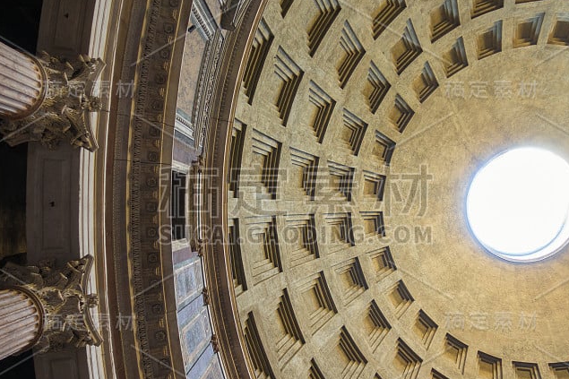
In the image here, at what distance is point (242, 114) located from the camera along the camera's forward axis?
15774mm

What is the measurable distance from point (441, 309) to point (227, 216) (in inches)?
559

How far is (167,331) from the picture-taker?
39.2ft

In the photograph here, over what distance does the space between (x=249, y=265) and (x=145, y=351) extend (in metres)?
5.54

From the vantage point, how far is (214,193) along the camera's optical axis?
48.1ft

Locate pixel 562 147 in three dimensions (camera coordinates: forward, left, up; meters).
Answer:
(24.27, -14.55, 2.20)

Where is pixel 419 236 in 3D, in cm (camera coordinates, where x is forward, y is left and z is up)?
(2396, -701, -242)

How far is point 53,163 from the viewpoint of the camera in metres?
9.95

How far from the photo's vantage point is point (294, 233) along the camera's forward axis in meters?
19.4

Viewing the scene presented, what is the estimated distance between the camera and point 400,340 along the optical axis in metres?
22.4

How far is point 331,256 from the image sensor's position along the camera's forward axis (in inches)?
818

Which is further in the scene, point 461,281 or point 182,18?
point 461,281

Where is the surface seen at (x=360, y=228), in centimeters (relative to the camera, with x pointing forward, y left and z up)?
(2225, -366, -190)

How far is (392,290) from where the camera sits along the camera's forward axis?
76.2 feet

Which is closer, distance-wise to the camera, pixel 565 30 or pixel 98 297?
pixel 98 297

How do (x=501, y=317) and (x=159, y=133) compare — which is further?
(x=501, y=317)

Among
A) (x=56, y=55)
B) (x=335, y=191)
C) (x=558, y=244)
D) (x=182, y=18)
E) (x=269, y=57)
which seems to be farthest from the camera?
(x=558, y=244)

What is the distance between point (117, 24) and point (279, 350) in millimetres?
12542

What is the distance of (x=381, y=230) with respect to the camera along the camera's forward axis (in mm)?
23195

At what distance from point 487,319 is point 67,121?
73.1 feet

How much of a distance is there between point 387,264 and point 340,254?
132 inches

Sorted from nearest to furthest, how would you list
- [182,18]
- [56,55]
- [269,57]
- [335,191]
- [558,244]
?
[56,55], [182,18], [269,57], [335,191], [558,244]

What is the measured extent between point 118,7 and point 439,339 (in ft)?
67.9
